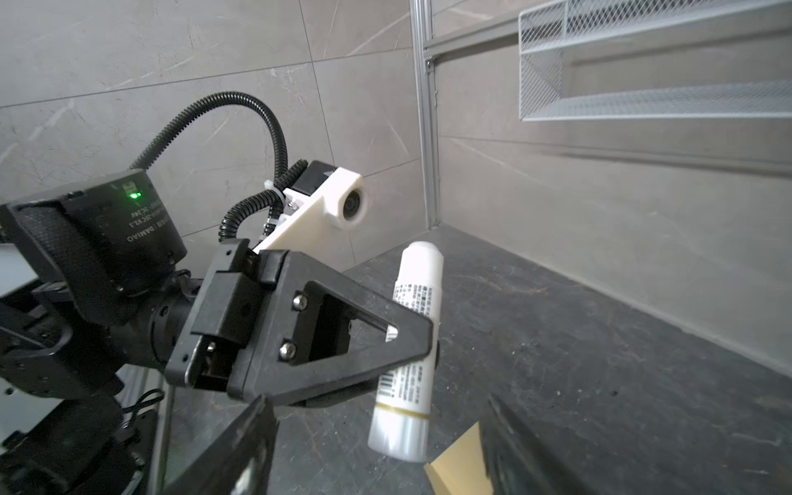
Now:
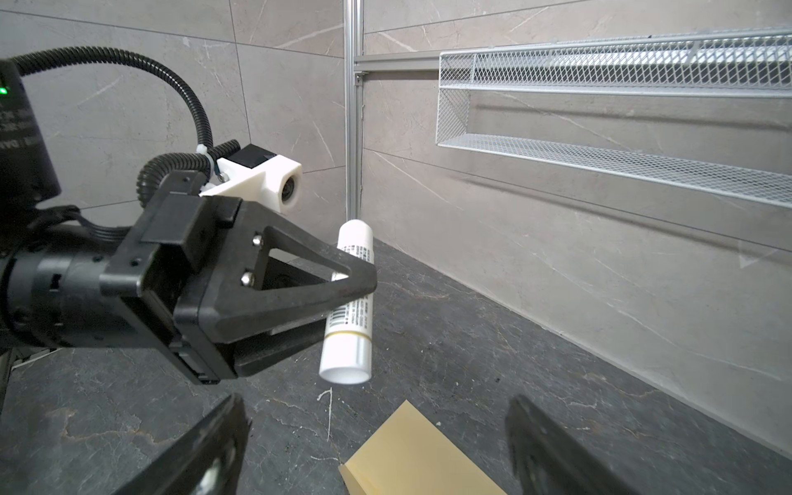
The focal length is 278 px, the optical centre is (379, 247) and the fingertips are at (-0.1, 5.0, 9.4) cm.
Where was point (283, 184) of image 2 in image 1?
[342, 203]
